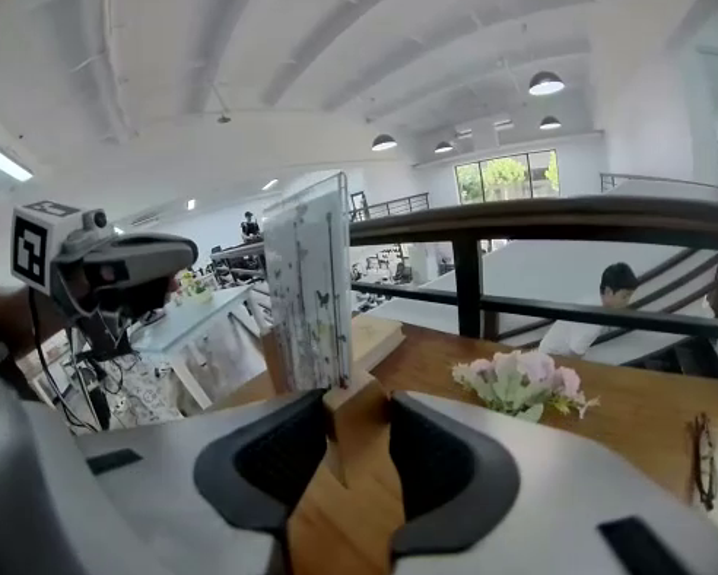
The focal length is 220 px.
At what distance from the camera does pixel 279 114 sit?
3.79m

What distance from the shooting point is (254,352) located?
7.112 feet

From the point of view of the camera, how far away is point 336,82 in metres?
3.32

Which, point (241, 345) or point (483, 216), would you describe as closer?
point (483, 216)

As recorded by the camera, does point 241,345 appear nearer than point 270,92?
Yes

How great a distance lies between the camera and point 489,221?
1.280 feet

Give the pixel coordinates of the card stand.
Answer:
(310,282)

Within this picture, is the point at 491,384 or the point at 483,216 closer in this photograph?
the point at 491,384

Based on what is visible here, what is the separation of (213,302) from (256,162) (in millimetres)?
3926

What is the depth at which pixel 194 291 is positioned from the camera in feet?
4.52

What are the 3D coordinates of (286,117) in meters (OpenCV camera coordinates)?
(-1.563, -3.614, 3.888)

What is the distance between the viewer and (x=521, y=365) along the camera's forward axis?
266mm

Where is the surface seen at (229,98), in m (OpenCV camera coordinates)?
(-2.356, -3.384, 2.907)

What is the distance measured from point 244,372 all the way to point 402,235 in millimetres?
1999

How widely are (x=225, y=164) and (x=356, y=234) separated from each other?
4.56 m

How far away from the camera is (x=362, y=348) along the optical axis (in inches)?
18.87

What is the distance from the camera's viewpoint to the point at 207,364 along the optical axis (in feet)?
6.87

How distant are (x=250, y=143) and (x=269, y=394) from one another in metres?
4.98
